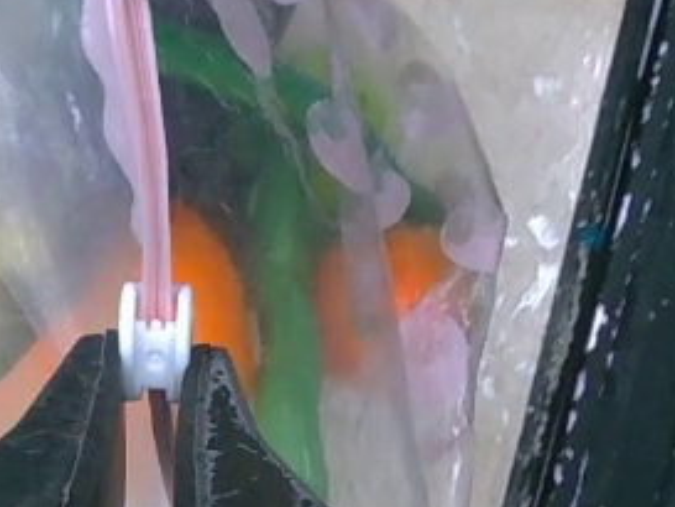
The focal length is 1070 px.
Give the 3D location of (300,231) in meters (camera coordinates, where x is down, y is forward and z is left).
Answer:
(-0.006, 0.255, 0.010)

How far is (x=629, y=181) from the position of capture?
43.8 centimetres

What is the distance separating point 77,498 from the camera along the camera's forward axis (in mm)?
89

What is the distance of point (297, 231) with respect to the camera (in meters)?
0.253

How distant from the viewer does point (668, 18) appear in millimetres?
444

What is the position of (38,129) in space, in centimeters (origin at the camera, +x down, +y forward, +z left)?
(-1.9, 15.8, 4.6)

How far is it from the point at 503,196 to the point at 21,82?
0.301m

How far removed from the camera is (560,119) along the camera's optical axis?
17.34 inches

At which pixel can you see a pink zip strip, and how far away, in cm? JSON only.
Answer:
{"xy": [132, 122], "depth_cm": 14.1}

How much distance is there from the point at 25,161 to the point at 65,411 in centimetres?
6.3

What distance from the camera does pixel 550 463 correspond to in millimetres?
427

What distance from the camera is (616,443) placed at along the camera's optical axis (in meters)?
0.428

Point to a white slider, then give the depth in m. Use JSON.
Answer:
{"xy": [152, 332], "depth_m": 0.136}

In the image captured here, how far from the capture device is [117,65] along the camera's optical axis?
0.464 feet
